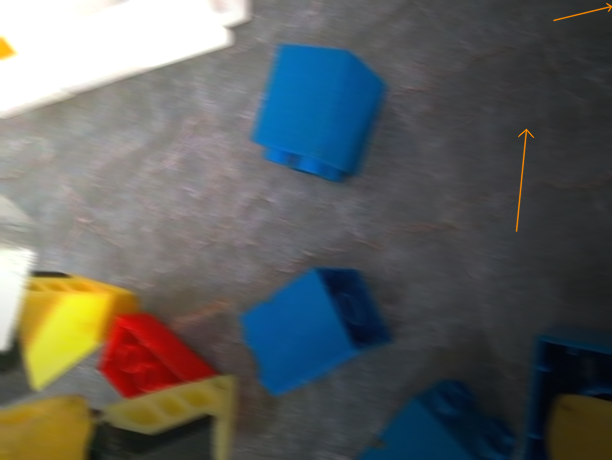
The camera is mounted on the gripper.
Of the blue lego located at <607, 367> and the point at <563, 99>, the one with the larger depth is the point at <563, 99>.
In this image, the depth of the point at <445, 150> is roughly 16.6 cm.
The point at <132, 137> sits 27.1 cm from the camera.
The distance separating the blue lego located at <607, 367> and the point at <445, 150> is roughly 8.8 cm.
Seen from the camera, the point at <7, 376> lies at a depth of 20.9 cm.
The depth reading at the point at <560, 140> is 14.5 cm.
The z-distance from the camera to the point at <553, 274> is 14.2 cm.
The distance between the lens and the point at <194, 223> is 23.5 cm.
